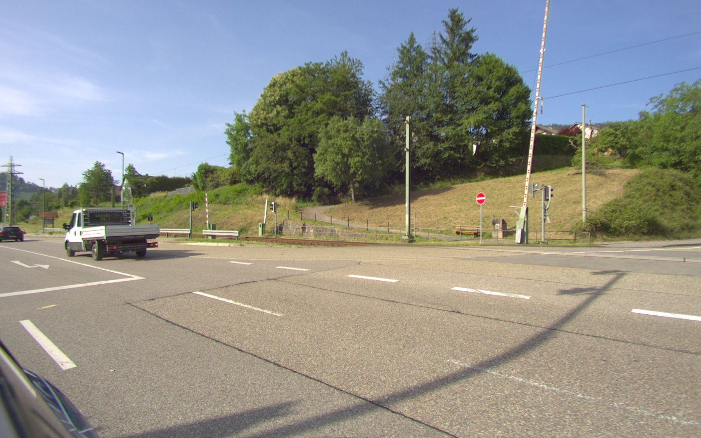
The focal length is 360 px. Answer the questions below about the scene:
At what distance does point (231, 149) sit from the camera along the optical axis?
156 feet

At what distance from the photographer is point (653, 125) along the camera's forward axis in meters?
39.5

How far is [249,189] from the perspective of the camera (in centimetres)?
5172

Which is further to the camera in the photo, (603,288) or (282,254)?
(282,254)

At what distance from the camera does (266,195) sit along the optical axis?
48.6 meters

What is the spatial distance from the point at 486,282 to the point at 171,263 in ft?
37.6

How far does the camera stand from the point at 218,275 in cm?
1027

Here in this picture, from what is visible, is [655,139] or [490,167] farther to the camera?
[490,167]

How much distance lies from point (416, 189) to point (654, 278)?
114 ft

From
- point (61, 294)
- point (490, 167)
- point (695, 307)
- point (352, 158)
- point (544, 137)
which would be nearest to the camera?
point (695, 307)

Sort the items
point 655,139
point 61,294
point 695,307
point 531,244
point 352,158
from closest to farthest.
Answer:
point 695,307, point 61,294, point 531,244, point 352,158, point 655,139

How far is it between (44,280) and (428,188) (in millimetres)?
37676

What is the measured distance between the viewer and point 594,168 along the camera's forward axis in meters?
38.9

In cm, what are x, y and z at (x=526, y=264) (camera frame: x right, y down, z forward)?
(558, 138, 1121)

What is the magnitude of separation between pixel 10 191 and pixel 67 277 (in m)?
83.8

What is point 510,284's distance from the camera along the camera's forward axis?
7.94 m

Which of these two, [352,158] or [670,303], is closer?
[670,303]

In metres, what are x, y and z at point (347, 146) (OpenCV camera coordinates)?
(0.20, -6.38, 33.59)

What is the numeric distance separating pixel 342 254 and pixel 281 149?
104 feet

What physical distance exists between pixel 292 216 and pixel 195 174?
3509cm

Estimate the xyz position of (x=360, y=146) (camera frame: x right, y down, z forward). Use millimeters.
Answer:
(1524, -6645, 34892)

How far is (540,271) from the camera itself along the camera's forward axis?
31.9 feet

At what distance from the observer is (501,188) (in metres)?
34.7
